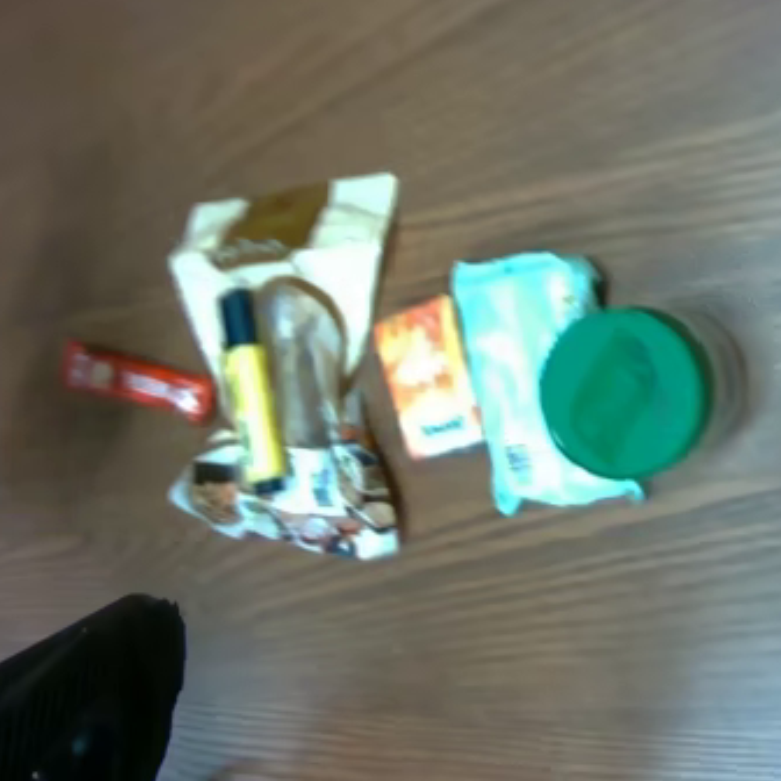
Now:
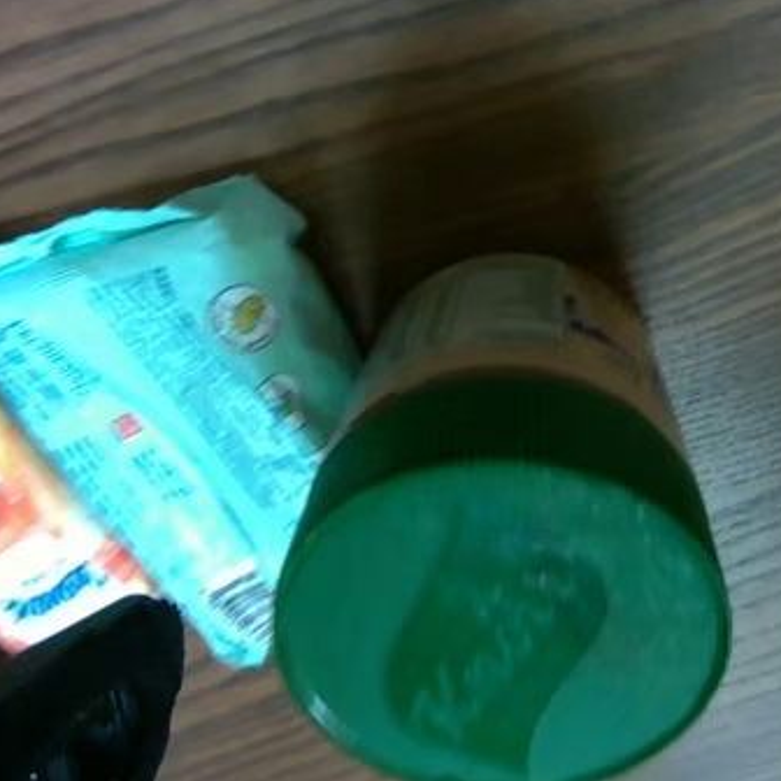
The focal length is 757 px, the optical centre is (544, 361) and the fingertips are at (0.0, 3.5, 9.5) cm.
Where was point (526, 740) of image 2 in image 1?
[616, 447]
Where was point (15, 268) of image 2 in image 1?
[488, 274]
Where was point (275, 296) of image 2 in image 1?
[580, 299]
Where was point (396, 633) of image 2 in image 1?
[580, 385]
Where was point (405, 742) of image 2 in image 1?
[576, 444]
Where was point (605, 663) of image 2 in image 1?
[653, 412]
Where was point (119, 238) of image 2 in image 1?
[530, 266]
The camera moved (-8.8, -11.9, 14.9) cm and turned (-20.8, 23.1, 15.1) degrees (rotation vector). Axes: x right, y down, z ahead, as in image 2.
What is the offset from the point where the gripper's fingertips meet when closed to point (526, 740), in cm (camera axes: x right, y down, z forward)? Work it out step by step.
In image 1: (616, 447)
Lens distortion: small
Without the rotation = (616, 447) rotated by (20.8, -23.1, -15.1) degrees = (284, 184)
Disparity in y = 184 - 740 = -556 px
Pixels from centre = 184 - 361 = -177 px
Depth = (focal length × move down - pixels from centre × move ahead) / disparity = (757 × (-11.9) - (-177) × 14.9) / (-556) = (-9008.3 - (-2637.3)) / (-556) = -6371 / (-556) = 11.5 cm
Right of the camera = (x - centre x) × depth / focal length = (526 - 544) × 11.5 / 757 = -0.3 cm
Down from the camera = (y - centre y) × depth / focal length = (740 - 361) × 11.5 / 757 = 5.8 cm
From the fingertips = (right, down, depth) - fingertips = (-0.3, 5.8, 11.5) - (0.0, 3.5, 9.5) = (-0.3, 2.3, 2.0) cm
If I closed now, would that point be between the fingertips? no
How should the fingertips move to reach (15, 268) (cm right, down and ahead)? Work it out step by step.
In image 1: (488, 274)
Lens distortion: small
Without the rotation = (488, 274) rotated by (20.8, -23.1, -15.1) degrees = (52, 5)
Disparity in y = 5 - 268 = -263 px
Pixels from centre = 5 - 361 = -356 px
Depth = (focal length × move down - pixels from centre × move ahead) / disparity = (757 × (-11.9) - (-356) × 14.9) / (-263) = (-9008.3 - (-5304.4)) / (-263) = -3703.9 / (-263) = 14.1 cm
Right of the camera ≈ -10.0 cm
Down from the camera ≈ -1.8 cm
From the fingertips = (right, down, depth) - fingertips = (-10.0, -1.8, 14.1) - (0.0, 3.5, 9.5) = (-10.0, -5.3, 4.6) cm
If I closed now, would that point be between the fingertips? no
